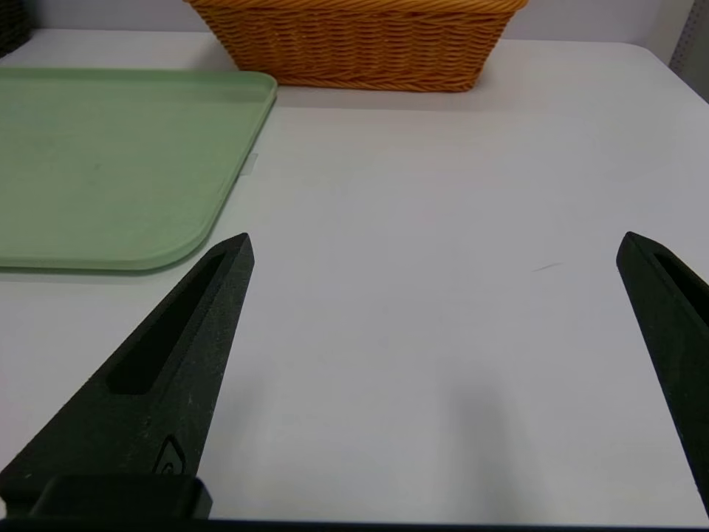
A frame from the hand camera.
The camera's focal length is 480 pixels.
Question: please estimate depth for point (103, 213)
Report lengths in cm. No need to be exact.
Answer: approximately 31 cm

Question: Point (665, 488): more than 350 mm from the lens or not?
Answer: no

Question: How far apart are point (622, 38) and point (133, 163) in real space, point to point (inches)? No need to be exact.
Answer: approximately 22 in

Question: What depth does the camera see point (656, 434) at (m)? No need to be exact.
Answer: approximately 0.19 m

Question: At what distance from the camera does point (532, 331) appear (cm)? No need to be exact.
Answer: approximately 23 cm

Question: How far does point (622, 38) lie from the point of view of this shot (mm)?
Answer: approximately 549 mm

